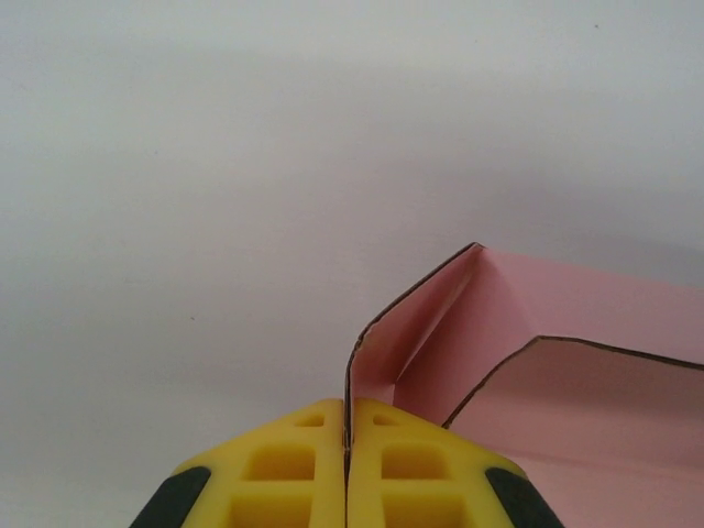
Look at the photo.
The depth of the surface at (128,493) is 0.173 metres.
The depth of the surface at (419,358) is 0.208 metres.
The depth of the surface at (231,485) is 0.059 metres.
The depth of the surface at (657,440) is 0.196 metres.
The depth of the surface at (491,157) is 0.231 metres.
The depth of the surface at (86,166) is 0.219 metres.
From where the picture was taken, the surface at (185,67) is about 0.241 metres away.
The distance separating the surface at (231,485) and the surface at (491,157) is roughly 0.214 metres.
